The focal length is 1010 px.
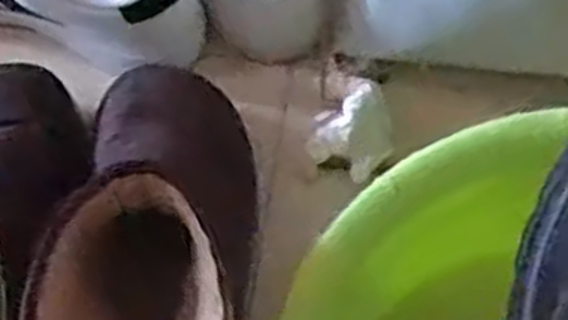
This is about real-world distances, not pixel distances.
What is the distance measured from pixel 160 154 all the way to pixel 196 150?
0.030 meters

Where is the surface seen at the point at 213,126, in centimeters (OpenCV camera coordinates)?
(-4.7, -2.2, 65.9)

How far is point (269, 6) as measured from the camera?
2.307 ft

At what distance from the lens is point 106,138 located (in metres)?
0.620

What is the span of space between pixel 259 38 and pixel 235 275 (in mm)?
177

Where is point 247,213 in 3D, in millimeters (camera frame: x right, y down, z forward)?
(-24, 35, 661)

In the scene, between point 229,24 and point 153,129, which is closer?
point 153,129

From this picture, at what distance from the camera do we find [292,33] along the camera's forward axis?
71.1 cm

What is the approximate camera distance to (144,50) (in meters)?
0.714

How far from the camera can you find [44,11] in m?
0.688

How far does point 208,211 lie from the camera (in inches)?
24.75

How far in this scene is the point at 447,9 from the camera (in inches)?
24.73

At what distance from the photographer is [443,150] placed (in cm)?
52.3

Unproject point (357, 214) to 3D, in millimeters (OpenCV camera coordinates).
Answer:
(38, 28, 517)

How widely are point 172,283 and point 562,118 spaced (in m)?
0.223

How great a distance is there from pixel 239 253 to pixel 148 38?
17.7cm

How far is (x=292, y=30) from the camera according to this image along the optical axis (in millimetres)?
710

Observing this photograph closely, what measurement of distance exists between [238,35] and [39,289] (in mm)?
304
